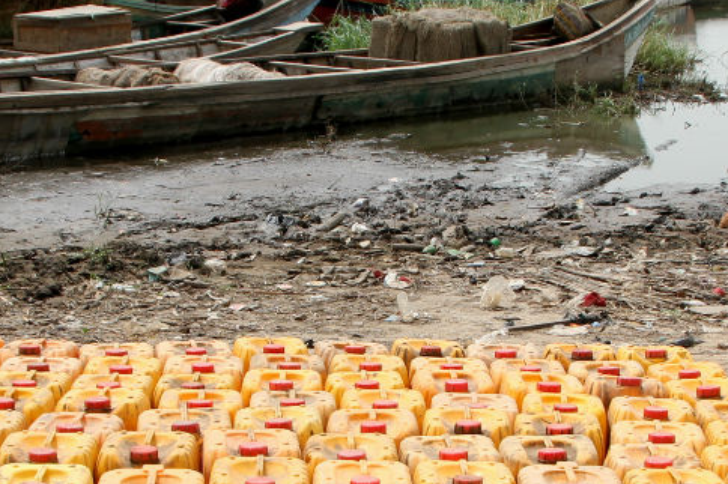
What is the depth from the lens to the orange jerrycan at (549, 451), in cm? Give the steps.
Edges: (500, 456), (594, 445)
Actual size across the view ~ 29.6 cm
Size in pixels = sqrt((594 - 500)**2 + (456 - 445)**2) = 95 px
Focal length ~ 1350 px
Distance = focal length * actual size / size in pixels = 1350 * 29.6 / 95 = 420.6 cm
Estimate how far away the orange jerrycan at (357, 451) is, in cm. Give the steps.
Edges: (304, 450), (397, 445)
Actual size across the view ~ 28.7 cm
Size in pixels = sqrt((397 - 304)**2 + (450 - 445)**2) = 93 px
Distance = focal length * actual size / size in pixels = 1350 * 28.7 / 93 = 416.6 cm
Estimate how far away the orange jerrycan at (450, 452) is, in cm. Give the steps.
Edges: (399, 454), (495, 445)
Actual size across the view ~ 29.5 cm
Size in pixels = sqrt((495 - 399)**2 + (454 - 445)**2) = 96 px
Distance = focal length * actual size / size in pixels = 1350 * 29.5 / 96 = 414.8 cm
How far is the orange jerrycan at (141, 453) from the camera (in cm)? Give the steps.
Edges: (99, 451), (199, 449)
Actual size across the view ~ 30.6 cm
Size in pixels = sqrt((199 - 99)**2 + (451 - 449)**2) = 100 px
Distance = focal length * actual size / size in pixels = 1350 * 30.6 / 100 = 413.1 cm
